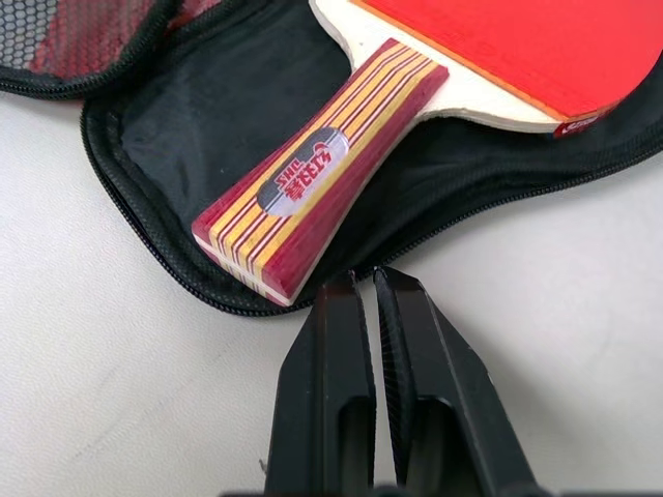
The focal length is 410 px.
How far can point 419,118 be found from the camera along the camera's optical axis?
12.2 cm

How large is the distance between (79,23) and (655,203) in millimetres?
205

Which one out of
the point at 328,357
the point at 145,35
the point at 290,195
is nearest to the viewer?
the point at 328,357

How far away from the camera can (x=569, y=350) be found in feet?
0.358

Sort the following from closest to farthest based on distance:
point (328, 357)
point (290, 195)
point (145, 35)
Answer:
point (328, 357) < point (290, 195) < point (145, 35)

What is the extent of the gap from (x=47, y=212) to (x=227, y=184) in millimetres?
62

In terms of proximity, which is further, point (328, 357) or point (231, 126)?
point (231, 126)

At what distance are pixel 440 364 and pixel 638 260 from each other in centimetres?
9.3

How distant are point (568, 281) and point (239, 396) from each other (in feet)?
0.322

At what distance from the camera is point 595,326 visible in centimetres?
11.2

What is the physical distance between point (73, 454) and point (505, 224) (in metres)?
0.136

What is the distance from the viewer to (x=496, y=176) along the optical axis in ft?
0.385

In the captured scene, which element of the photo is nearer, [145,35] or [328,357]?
[328,357]

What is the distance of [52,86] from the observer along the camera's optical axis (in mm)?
139

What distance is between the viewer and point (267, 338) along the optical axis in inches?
4.58

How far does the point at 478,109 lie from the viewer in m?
0.122

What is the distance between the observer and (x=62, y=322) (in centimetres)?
11.8

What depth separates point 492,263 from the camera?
0.119 meters

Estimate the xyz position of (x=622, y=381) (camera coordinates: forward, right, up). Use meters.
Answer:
(0.106, 0.078, -0.035)

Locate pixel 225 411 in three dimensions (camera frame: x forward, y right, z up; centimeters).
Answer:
(10.9, -2.7, -4.4)

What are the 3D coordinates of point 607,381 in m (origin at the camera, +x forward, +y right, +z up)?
(0.106, 0.074, -0.035)

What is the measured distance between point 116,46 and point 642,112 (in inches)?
6.99

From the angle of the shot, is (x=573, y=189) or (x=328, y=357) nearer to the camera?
(x=328, y=357)
